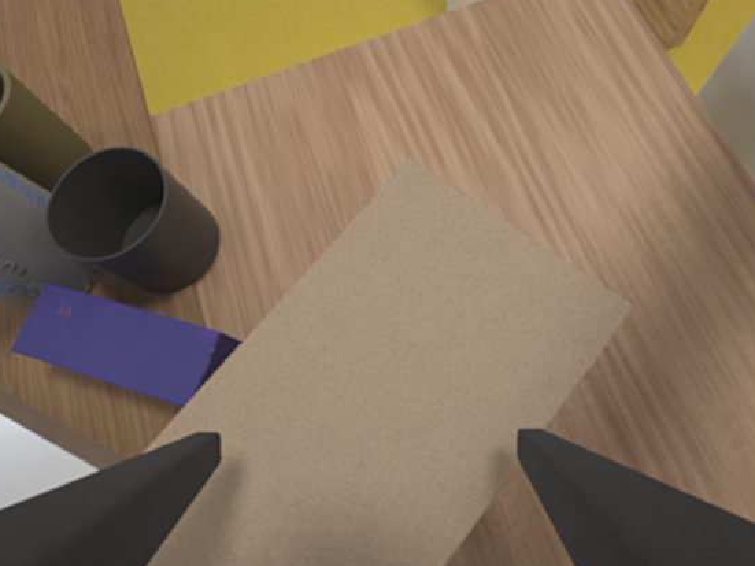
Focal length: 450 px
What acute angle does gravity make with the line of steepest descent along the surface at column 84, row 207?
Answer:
0 degrees
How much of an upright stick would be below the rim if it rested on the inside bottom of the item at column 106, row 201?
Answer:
51 mm
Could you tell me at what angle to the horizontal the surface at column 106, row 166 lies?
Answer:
90 degrees
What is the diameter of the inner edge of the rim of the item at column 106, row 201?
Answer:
60 mm
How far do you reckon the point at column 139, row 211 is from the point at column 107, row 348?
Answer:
97 mm
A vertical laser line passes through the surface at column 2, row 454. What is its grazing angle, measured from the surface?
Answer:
90 degrees
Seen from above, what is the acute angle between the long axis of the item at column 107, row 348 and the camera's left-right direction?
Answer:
17 degrees
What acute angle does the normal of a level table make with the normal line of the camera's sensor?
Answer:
21 degrees
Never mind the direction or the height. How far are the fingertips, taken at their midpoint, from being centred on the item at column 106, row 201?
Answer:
178 mm
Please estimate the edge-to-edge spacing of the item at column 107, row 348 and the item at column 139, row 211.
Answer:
13 mm
